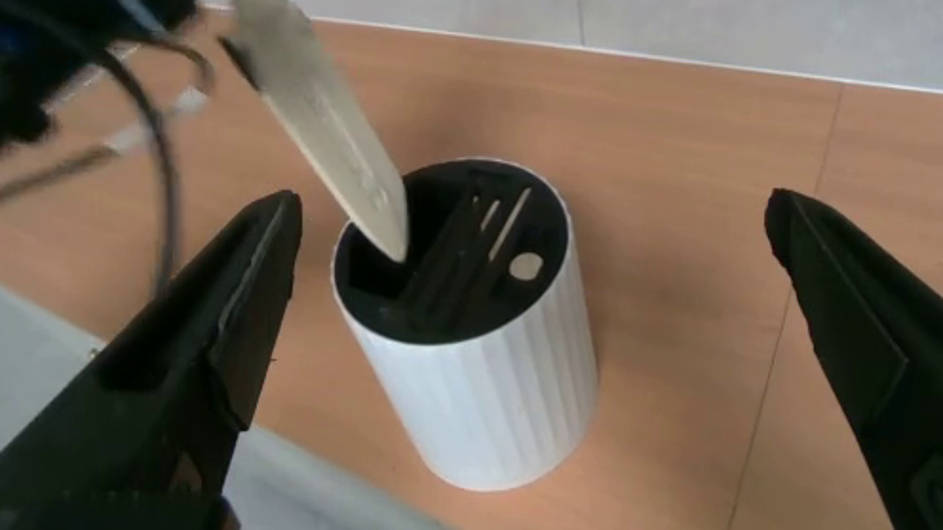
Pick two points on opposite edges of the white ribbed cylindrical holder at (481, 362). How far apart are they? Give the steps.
True span ≈ 13.4 cm
Opposite edges: (395, 408), (584, 309)
Apparent span = √((584 − 395)² + (408 − 309)²) = 213 px
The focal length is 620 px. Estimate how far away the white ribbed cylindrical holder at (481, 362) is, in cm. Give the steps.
Distance from the camera = focal length × true span ÷ apparent span = 620 × 13.4 ÷ 213 = 39.0 cm
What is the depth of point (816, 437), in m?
0.45
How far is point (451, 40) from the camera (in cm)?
94.9
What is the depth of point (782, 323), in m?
0.52
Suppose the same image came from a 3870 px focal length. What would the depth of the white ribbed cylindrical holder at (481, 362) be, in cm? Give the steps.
Distance from the camera = focal length × true span ÷ apparent span = 3870 × 13.4 ÷ 213 = 243.5 cm
